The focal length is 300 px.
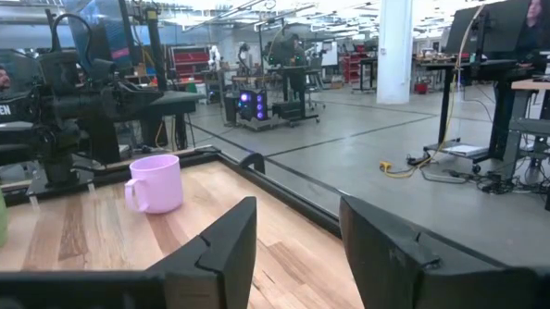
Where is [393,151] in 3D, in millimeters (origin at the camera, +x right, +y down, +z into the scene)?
(1377, -38, 3524)

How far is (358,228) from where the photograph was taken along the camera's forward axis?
0.287 feet

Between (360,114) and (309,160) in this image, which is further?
(360,114)

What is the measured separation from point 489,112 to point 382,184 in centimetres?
298.3

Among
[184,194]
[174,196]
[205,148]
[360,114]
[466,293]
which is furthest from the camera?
[360,114]

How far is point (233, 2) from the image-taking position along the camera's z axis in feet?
17.80

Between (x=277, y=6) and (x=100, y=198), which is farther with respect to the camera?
(x=277, y=6)

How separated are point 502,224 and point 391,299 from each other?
96.69 inches

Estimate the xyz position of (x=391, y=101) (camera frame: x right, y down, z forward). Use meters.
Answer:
(2.096, -0.962, 5.447)

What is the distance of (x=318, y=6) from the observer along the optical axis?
5.70 m

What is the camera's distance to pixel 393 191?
2.54 meters

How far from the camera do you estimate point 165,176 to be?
1.703ft

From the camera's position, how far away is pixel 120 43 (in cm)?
90.7

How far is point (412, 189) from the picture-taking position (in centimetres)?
257.5

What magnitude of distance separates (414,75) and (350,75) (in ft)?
4.20

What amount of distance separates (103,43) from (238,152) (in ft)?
9.48

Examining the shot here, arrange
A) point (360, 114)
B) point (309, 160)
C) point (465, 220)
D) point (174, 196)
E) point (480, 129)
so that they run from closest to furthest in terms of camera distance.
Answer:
1. point (174, 196)
2. point (465, 220)
3. point (309, 160)
4. point (480, 129)
5. point (360, 114)

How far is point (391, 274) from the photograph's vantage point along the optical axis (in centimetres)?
7.0

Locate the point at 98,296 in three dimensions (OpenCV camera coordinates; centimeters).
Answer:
(-2.1, 1.7, 3.5)

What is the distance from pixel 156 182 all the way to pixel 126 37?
58.0cm

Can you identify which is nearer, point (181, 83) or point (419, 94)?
point (181, 83)

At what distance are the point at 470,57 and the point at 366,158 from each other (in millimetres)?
1341

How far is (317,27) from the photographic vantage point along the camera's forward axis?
5815 millimetres
